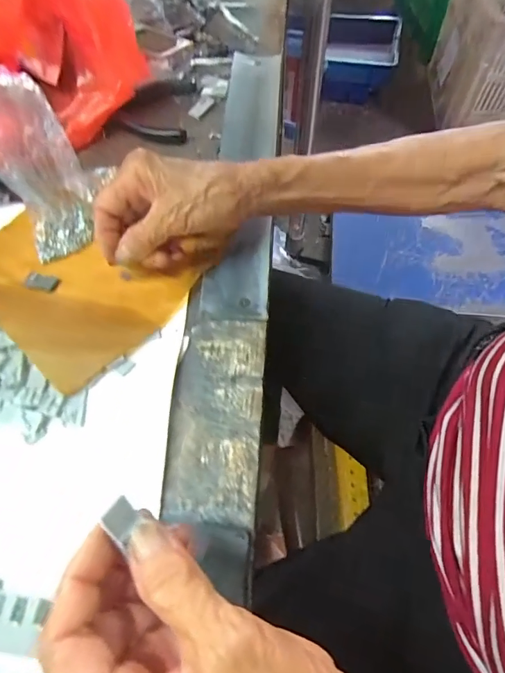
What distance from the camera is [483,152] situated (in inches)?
11.23

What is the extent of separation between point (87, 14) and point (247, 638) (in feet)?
1.532

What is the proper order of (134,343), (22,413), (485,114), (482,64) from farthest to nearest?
1. (485,114)
2. (482,64)
3. (134,343)
4. (22,413)

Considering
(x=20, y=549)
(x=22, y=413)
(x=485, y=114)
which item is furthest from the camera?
(x=485, y=114)

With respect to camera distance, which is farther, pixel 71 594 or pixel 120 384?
pixel 120 384

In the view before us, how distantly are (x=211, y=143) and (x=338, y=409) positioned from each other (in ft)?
1.016

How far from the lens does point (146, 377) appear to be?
0.280 meters

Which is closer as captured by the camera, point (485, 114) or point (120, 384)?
point (120, 384)

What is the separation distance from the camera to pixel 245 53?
1.548ft

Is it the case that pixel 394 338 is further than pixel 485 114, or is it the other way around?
pixel 485 114

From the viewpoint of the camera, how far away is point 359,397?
0.450 m

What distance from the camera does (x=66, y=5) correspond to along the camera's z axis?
36.3cm

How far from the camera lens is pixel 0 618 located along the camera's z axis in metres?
0.219

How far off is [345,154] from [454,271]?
0.799 metres

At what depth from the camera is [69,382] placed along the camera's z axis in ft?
0.885

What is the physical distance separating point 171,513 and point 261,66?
46.6cm

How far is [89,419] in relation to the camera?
266 mm

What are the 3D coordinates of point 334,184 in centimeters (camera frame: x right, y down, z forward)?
(5.9, -10.9, 29.3)

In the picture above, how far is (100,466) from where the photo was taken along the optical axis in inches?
10.00

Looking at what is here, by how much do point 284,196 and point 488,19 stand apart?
136.5 centimetres

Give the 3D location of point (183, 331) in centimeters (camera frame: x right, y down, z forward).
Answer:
(-5.1, -0.3, 30.0)

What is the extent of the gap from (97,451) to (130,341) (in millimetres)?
78

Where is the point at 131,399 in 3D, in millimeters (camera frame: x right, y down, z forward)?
(-81, 42, 271)
